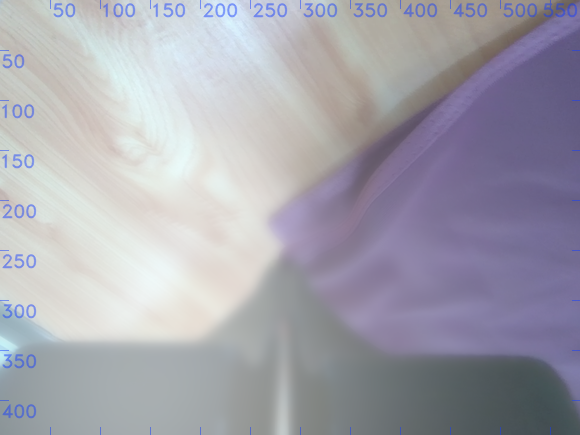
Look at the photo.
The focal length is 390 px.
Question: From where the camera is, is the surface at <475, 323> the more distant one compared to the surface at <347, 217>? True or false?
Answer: true

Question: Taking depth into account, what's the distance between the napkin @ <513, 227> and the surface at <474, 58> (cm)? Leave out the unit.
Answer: 7.5

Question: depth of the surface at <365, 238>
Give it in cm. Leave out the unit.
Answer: 17.8

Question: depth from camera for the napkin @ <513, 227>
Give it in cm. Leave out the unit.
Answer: 16.8

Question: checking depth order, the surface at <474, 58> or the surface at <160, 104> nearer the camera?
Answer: surface at <474, 58>

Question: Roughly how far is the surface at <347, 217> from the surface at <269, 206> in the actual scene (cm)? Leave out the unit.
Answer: 3.6

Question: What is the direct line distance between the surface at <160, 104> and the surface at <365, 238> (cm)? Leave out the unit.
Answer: 10.5

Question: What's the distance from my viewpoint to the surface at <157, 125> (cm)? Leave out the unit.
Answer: 16.4

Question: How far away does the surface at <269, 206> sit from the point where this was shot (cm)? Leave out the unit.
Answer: 18.2

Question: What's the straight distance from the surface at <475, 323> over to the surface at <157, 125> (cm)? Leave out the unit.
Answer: 18.3

